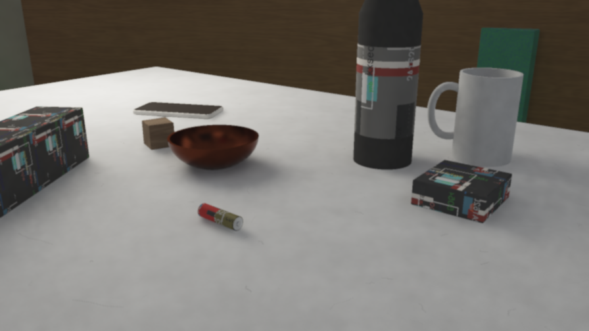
* **the battery located at (220, 217) depth (from camera):** 511 millimetres.
* **distance camera to the mug located at (482, 115):** 662 millimetres.
* **farther of the phone located at (178, 110) and the bowl located at (213, 141):** The phone.
* **point (566, 154) observed depth:** 727 millimetres.
* **more remote of point (347, 105) and point (373, 154):** Point (347, 105).
* **range offset point (489, 85) behind point (12, 143):** 101 millimetres.
